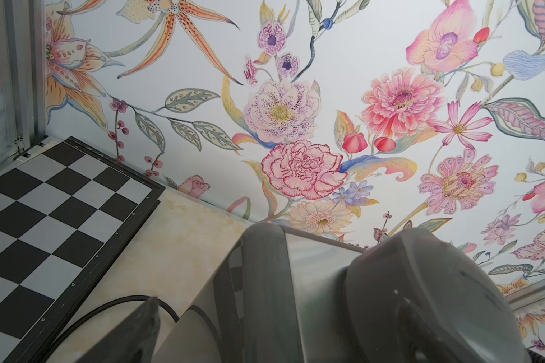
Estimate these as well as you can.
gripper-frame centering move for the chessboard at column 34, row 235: 27.4 cm left / 8.8 cm down
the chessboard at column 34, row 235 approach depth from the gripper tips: 15.1 cm
